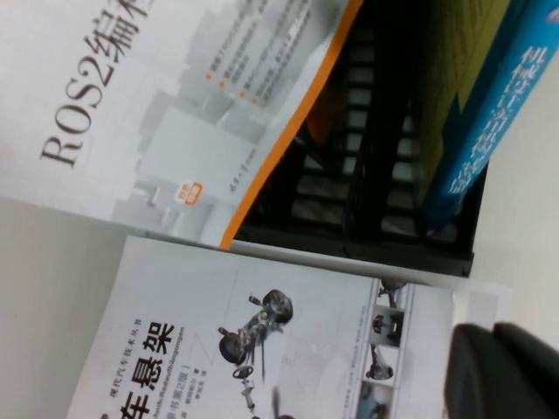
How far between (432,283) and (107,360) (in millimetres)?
251

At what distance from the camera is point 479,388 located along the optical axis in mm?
94

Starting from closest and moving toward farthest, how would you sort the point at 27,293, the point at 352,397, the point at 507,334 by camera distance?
the point at 507,334 < the point at 352,397 < the point at 27,293

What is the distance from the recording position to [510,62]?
0.234 meters

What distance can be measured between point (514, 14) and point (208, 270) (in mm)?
279

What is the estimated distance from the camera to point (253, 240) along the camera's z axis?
0.410 metres

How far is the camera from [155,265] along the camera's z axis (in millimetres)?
432

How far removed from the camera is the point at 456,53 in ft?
1.029

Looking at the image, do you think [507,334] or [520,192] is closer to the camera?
[507,334]

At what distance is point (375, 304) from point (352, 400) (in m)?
0.066

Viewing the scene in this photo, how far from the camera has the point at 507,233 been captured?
0.430 meters

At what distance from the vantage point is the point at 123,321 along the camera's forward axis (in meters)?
0.421

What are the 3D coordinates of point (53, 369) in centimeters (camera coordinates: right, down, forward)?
(-20.0, 13.4, 47.9)

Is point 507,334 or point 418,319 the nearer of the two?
point 507,334

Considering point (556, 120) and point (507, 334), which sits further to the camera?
point (556, 120)

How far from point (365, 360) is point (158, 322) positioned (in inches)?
6.34

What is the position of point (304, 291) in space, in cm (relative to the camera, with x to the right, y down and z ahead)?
(2.0, 5.3, 39.2)

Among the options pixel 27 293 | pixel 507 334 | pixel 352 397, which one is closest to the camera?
pixel 507 334

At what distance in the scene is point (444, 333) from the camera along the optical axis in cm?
35.2

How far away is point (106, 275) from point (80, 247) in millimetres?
42

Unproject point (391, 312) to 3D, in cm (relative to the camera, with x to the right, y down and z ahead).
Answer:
(7.9, 6.4, 36.7)

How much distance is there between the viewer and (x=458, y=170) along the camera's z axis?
1.064 ft

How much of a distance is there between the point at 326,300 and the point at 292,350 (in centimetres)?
4.3
